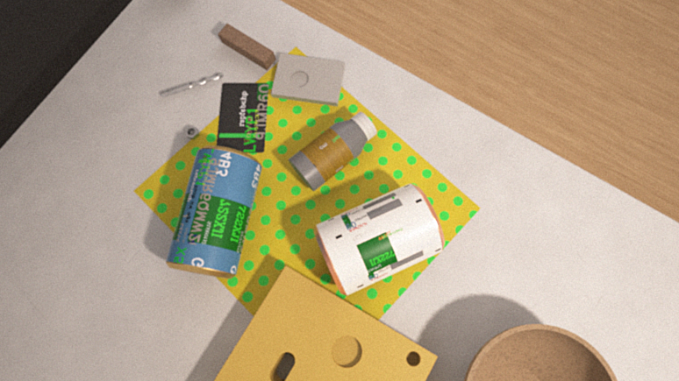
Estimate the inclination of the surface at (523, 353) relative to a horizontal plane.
approx. 44 degrees
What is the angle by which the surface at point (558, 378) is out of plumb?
approx. 46 degrees
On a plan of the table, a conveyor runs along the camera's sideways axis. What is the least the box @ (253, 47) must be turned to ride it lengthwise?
approx. 34 degrees
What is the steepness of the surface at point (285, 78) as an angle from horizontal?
approx. 1 degree
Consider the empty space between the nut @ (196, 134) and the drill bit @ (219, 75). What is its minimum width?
approx. 5 centimetres
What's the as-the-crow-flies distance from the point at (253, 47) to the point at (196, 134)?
approx. 12 centimetres
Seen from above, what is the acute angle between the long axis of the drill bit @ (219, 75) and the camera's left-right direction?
approx. 20 degrees
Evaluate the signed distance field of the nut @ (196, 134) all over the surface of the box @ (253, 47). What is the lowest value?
approx. 10 centimetres
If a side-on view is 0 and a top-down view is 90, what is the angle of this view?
approx. 75 degrees
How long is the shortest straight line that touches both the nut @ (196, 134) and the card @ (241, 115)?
approx. 2 centimetres
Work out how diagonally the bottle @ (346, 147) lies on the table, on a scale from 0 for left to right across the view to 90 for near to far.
approx. 39 degrees
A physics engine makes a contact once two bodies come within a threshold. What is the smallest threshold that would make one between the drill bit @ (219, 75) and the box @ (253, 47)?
approx. 3 centimetres
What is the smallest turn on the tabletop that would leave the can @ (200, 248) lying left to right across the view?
approx. 79 degrees
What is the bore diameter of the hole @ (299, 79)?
approx. 2 centimetres
